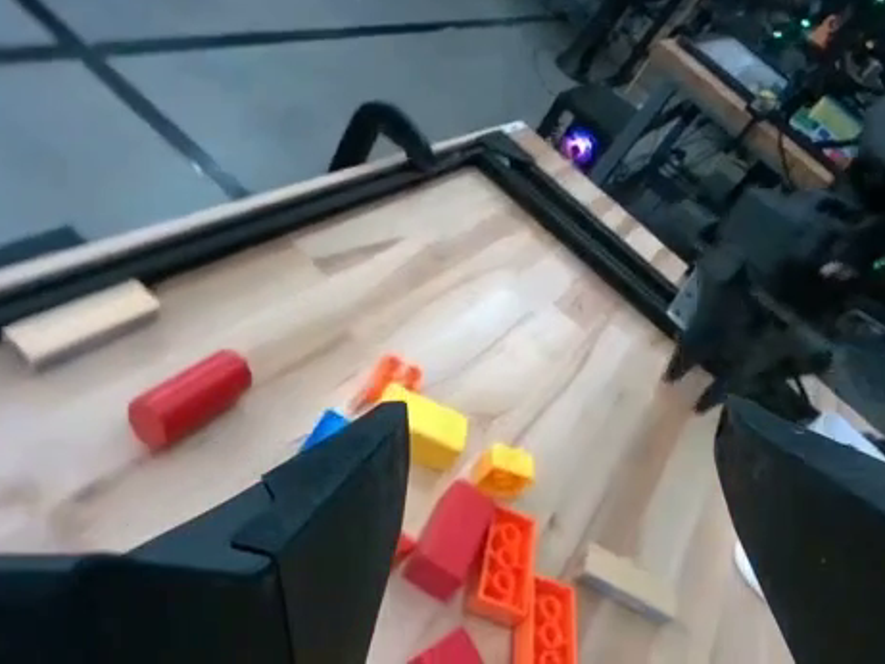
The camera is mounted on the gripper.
Q: Placing cropped thumbnails of the red block seen at 434,570 and the wooden block seen at 81,325 side by side in their original left-to-right order, which would be at the right end, the red block seen at 434,570 or the wooden block seen at 81,325?
A: the red block
Q: Trimming the picture strip by strip from its top, does the red block seen at 434,570 survive longer than the wooden block seen at 81,325?
A: yes
Q: Always grabbing the leftmost remaining item in view, which of the red block seen at 434,570 or the wooden block seen at 81,325 gets picked second?
A: the red block
Q: If objects in the photo were listed from top to bottom, which of the wooden block seen at 81,325 or the red block seen at 434,570 would come earlier?
A: the wooden block
